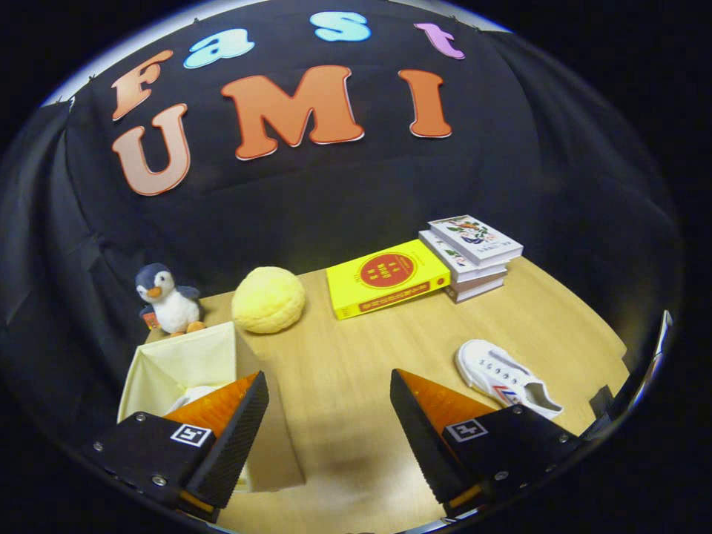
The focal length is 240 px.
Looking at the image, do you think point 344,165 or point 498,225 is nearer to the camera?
point 344,165

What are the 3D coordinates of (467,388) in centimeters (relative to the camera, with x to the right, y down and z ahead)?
(18.9, 21.9, 31.8)

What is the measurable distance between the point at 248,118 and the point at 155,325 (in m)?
0.688

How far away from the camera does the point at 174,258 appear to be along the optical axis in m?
0.682

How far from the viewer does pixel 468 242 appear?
0.561 meters

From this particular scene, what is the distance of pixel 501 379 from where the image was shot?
0.262 metres

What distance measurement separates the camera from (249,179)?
592mm

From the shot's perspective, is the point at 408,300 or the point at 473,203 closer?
the point at 408,300

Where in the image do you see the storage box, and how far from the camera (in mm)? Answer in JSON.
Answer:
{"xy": [192, 363], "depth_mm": 279}

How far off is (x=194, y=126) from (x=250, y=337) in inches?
26.75

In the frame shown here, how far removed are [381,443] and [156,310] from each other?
0.578 m

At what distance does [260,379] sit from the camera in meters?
0.123

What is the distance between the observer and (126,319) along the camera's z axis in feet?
2.090

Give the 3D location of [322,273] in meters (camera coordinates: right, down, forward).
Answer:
(-0.096, 0.020, 0.690)

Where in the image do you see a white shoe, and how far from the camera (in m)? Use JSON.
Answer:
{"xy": [506, 376], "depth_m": 0.259}

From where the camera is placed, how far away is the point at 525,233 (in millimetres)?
875

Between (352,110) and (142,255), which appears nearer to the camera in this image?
(352,110)

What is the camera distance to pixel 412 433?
88mm

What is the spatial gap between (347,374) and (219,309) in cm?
42.7
